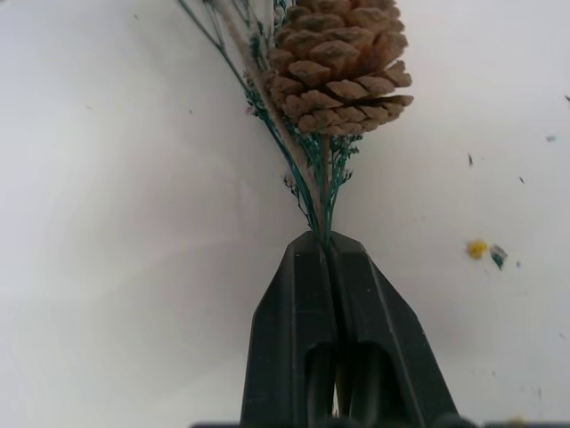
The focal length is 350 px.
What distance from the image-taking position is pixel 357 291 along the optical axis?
7.0cm

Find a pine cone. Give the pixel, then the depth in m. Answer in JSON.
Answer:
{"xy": [338, 62], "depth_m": 0.083}

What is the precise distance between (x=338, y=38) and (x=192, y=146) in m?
0.054

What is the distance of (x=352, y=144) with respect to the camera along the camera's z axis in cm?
10.8

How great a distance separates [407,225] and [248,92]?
64 mm

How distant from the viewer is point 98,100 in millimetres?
112

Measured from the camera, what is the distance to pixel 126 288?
4.29 inches

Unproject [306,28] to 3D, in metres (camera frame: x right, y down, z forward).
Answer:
(0.005, -0.046, 0.086)

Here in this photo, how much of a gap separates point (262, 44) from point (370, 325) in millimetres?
80

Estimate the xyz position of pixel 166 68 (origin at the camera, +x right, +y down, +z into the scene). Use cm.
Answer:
(-3.8, -4.7, 11.1)

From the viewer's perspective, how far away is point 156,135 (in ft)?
0.365

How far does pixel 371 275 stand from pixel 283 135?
4.6 cm

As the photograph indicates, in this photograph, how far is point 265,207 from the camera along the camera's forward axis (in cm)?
10.9

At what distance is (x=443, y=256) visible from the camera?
4.35 inches

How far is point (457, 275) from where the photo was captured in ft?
0.362
